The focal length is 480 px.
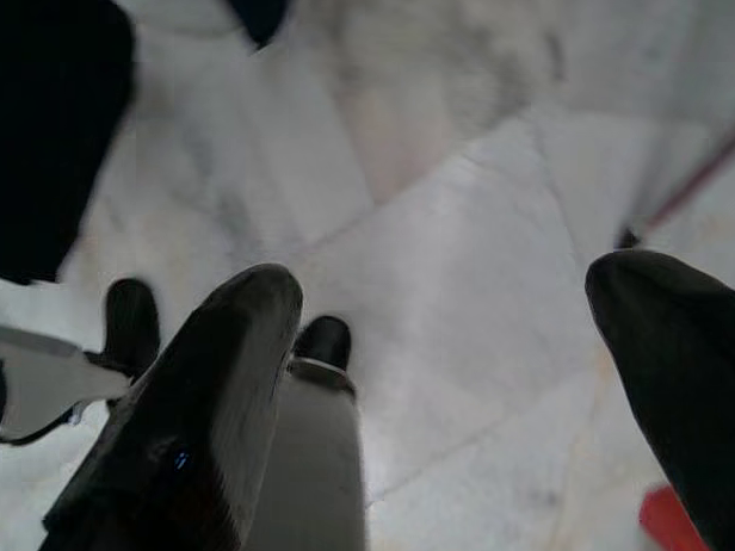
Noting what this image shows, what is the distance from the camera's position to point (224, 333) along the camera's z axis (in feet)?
0.222

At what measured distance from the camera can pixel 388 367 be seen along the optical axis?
62.6 centimetres

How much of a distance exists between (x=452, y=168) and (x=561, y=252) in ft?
0.567

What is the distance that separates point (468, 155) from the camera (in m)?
0.604

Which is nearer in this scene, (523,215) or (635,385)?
(635,385)

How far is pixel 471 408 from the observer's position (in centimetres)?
62.7

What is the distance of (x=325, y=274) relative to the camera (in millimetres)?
619

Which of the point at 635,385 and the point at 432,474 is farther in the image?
the point at 432,474

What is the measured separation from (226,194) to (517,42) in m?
0.415

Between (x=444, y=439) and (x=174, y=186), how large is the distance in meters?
0.481

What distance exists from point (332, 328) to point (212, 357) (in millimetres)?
543

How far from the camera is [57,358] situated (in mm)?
415

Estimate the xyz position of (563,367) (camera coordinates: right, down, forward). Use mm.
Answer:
(252, 118, 619)

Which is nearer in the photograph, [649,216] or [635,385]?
[635,385]

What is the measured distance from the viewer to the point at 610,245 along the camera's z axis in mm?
603

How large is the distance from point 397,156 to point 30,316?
53.1 centimetres

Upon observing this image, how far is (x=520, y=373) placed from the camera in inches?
24.43

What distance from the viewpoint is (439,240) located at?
61.1cm

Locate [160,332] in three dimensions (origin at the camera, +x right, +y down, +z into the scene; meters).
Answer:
(-0.271, 0.074, 0.630)

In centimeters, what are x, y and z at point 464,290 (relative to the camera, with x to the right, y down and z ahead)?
(12.4, 1.9, 61.5)

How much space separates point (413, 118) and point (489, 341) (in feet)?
0.983
